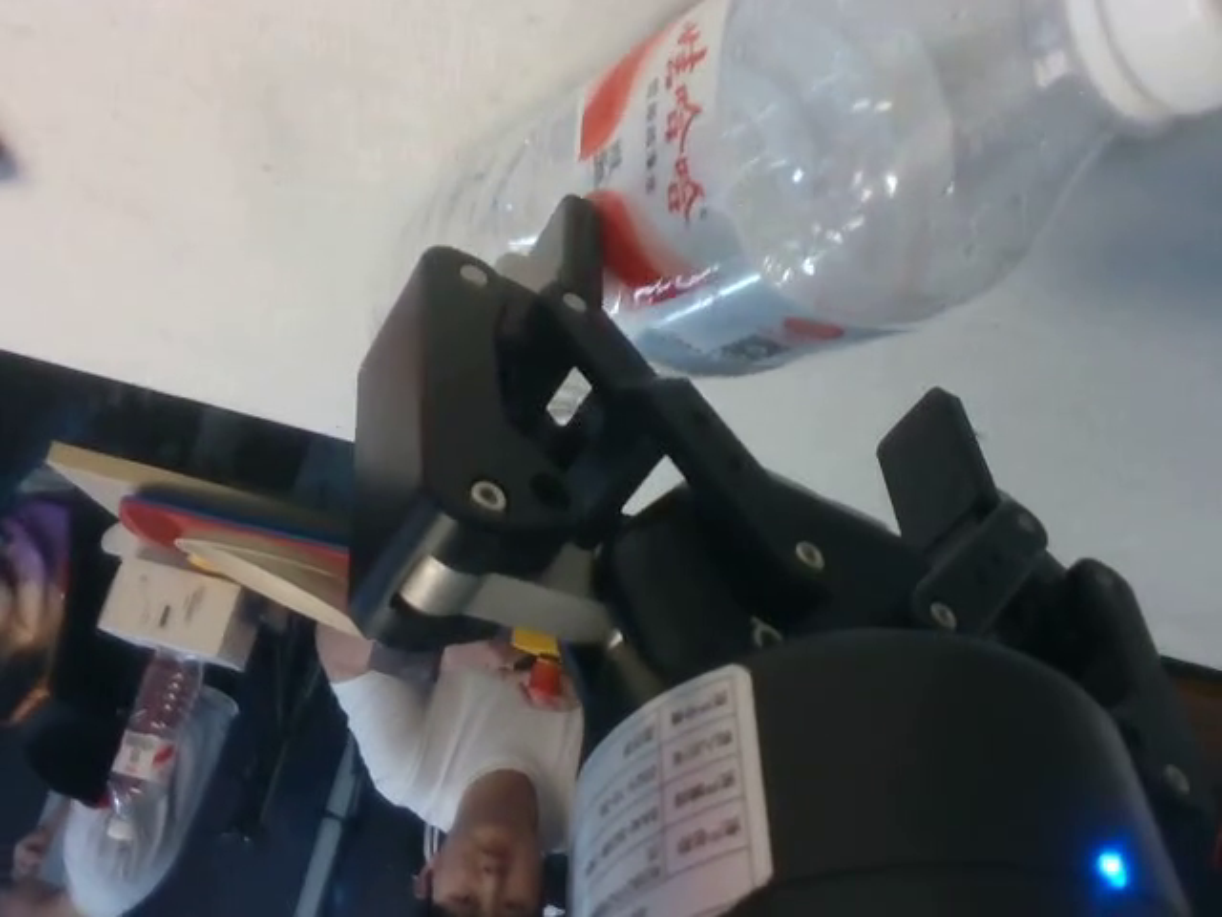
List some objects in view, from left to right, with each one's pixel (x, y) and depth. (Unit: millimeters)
- white cardboard box: [149, 602], 1403 mm
- clear plastic bottle: [170, 688], 1431 mm
- clear plastic bottle: [772, 182], 188 mm

